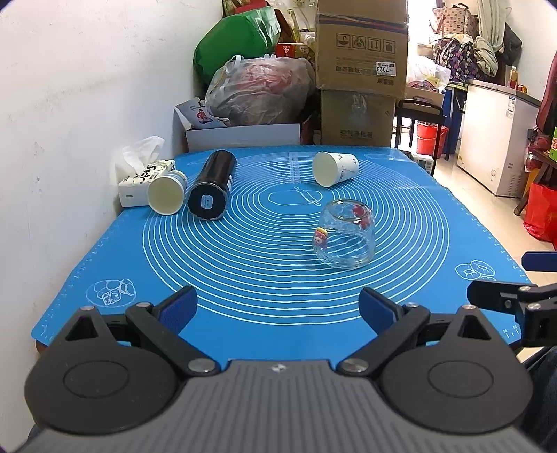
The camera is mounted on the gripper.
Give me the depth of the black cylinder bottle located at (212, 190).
15.3 inches
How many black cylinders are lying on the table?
One
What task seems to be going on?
Picking up or arranging tabletop objects
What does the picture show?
A black gripper faces a blue-topped table holding a clear glass, a black cylinder, two whitish cylindrical objects and a tissue box, with cardboard boxes and bags behind.
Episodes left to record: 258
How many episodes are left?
258 episodes
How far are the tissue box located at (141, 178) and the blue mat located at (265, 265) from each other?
12.5 inches
